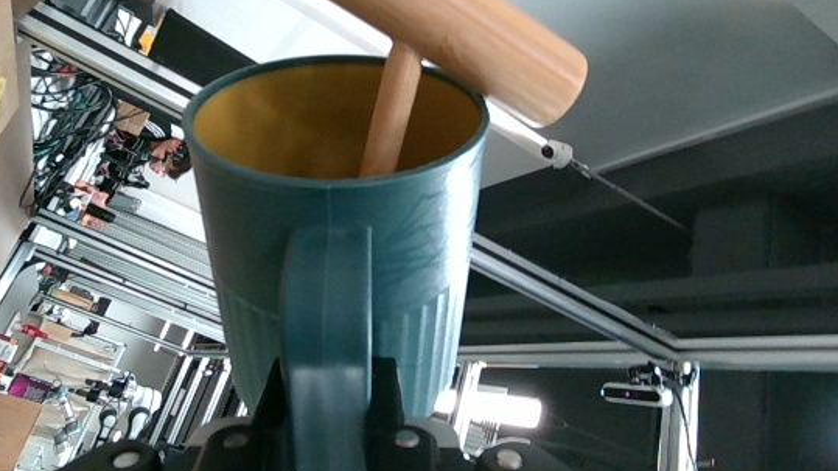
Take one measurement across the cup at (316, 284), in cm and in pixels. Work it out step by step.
Real span ≈ 5.9 cm
Opposite edges: (220, 304), (469, 255)
Span in the image = √((469 - 220)² + (304 - 255)²) = 254 px
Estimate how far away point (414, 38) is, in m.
0.152
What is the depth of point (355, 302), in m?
0.107
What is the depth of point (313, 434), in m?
0.115
